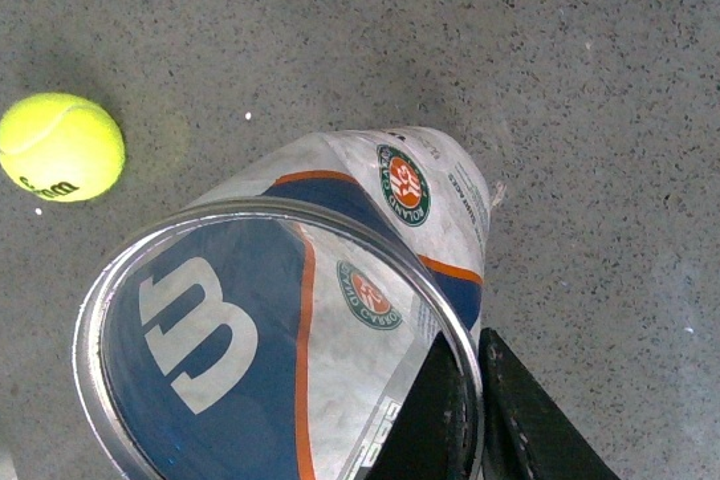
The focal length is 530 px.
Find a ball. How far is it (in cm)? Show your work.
Location: (60, 149)
Opposite edges: (61, 93), (61, 202)
Apparent size = 202 - 93 = 109 px
Real size ~ 6.7 cm
Depth = focal length * real size / apparent size = 530 * 6.7 / 109 = 32.6 cm
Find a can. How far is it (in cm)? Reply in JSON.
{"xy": [275, 326], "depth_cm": 14.0}
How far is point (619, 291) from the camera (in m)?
0.299
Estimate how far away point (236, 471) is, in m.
0.119
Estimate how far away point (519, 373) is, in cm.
8.5
